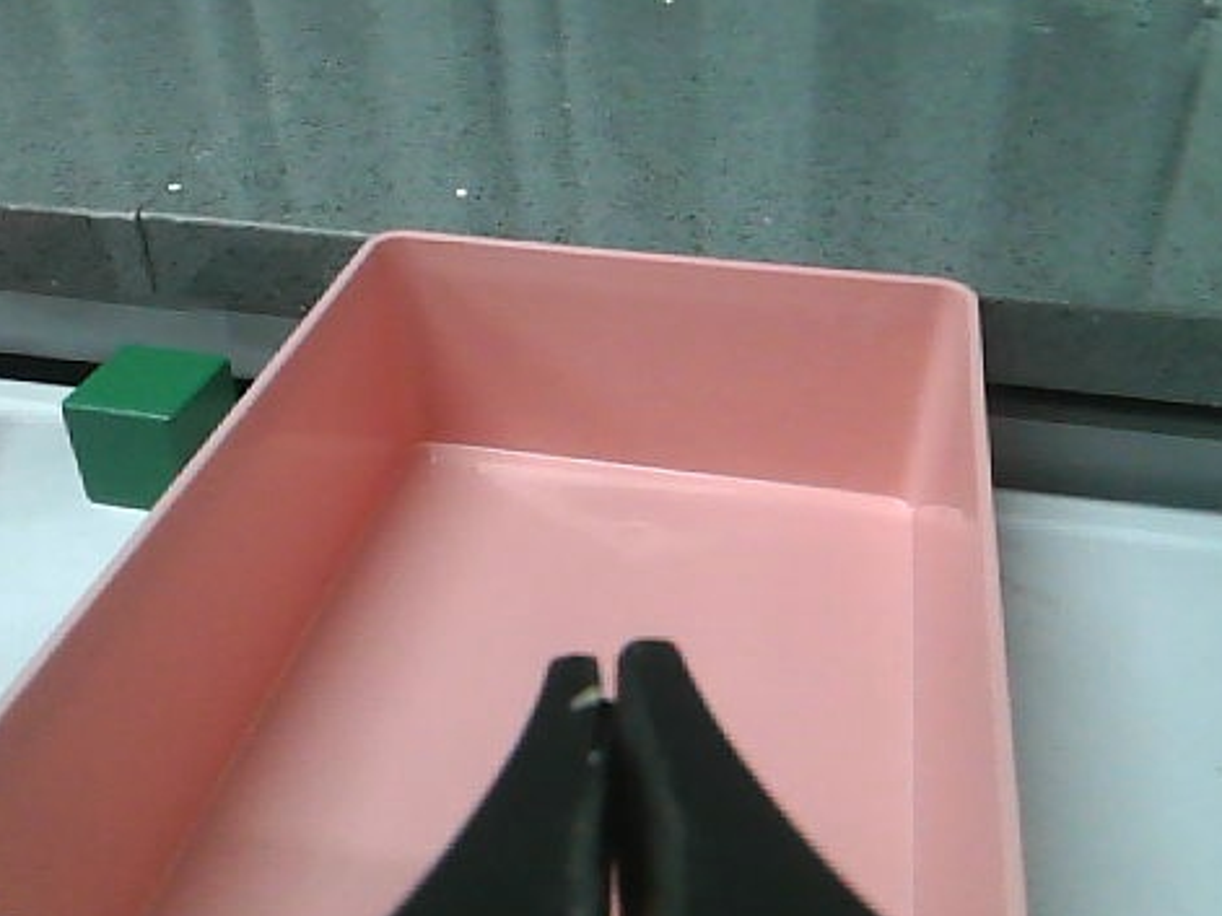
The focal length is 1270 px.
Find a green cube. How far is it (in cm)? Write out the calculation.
Location: (136, 421)
Edges: (83, 486), (188, 353)
Size in the image = √((188 − 83)² + (486 − 353)²) = 169 px
Real size ≈ 6.8 cm
Depth = focal length × real size ÷ size in the image = 1270 × 6.8 ÷ 169 = 51.1 cm
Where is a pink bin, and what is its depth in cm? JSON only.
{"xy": [512, 455], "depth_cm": 55.7}
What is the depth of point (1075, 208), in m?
0.57
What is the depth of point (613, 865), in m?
0.09
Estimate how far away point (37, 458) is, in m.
0.55
